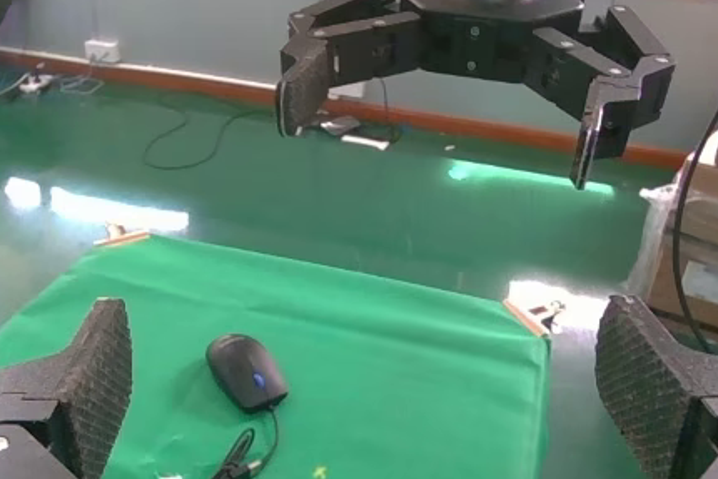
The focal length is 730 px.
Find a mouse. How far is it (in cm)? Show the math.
Location: (247, 373)
Edge pixels: (224, 391), (267, 352)
Apparent size = sqrt((267 - 224)^2 + (391 - 352)^2) = 58 px
Actual size ≈ 5.9 cm
Depth = focal length * actual size / apparent size = 730 * 5.9 / 58 = 74.3 cm
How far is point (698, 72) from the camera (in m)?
2.763
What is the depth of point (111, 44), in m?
3.647
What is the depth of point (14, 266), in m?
2.262
